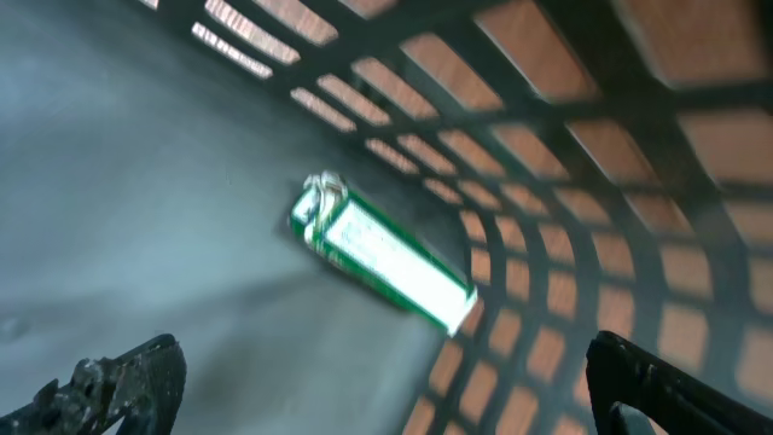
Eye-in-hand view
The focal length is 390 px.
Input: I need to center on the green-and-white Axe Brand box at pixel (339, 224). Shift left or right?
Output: For the green-and-white Axe Brand box at pixel (339, 224), it's left.
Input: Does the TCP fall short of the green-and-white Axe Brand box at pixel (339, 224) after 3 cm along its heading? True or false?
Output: true
